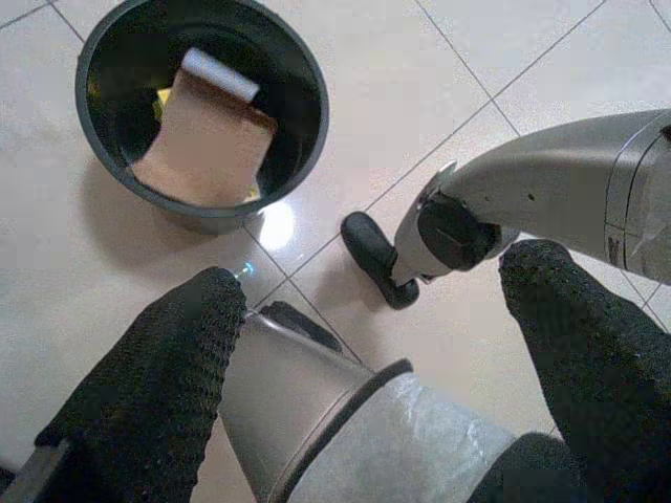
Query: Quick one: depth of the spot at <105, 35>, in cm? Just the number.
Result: 41
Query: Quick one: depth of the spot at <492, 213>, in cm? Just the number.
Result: 33
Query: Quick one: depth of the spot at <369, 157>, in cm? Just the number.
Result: 71
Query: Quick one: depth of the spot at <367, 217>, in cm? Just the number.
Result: 69
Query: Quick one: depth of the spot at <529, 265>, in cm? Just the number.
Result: 9
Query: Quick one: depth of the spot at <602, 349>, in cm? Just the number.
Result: 7
